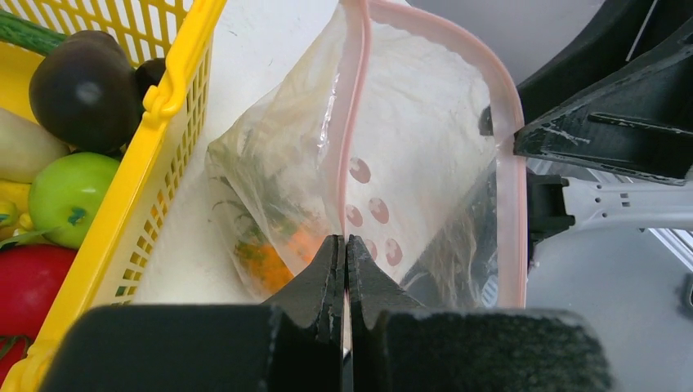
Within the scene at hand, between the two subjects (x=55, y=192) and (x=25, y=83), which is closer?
(x=55, y=192)

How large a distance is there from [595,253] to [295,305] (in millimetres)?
677

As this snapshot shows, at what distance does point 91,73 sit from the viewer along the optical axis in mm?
272

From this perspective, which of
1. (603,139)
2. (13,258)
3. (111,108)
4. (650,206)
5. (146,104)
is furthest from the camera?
(650,206)

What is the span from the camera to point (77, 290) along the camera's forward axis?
0.182 metres

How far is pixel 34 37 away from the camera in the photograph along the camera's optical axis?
345 mm

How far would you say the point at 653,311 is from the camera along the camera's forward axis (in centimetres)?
59.9

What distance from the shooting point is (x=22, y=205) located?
34.7 cm

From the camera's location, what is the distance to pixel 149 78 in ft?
1.106

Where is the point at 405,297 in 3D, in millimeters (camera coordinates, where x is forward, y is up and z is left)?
(80, -22, -12)

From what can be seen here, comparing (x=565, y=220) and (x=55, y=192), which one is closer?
(x=55, y=192)

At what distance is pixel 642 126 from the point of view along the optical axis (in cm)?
16.7

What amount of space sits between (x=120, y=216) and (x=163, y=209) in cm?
19.0

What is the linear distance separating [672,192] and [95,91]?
57.6cm

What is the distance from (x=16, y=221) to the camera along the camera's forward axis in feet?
0.901

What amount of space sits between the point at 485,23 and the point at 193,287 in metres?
0.599

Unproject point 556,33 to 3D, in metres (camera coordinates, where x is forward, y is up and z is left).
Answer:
(0.553, 0.261, -0.324)
